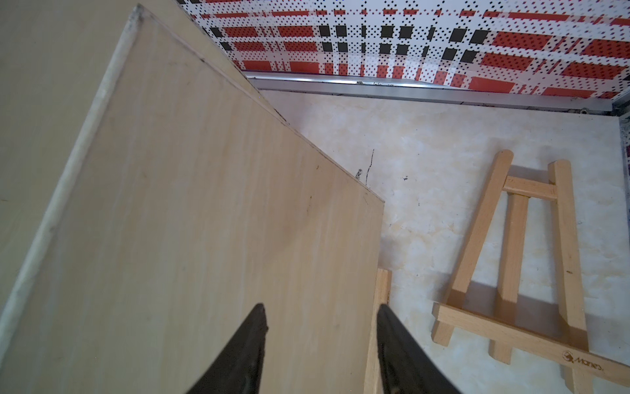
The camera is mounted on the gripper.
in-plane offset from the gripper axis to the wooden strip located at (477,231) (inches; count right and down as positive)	(+9.0, +3.9)
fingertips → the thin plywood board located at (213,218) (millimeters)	72
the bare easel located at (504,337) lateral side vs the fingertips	right
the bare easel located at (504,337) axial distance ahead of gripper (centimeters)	10.6
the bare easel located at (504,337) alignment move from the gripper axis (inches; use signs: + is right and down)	(+8.9, +6.9)
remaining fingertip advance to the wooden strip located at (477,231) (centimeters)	20.0
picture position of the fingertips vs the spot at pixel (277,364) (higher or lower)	higher
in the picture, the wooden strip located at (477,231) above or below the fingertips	above
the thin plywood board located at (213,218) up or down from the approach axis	up
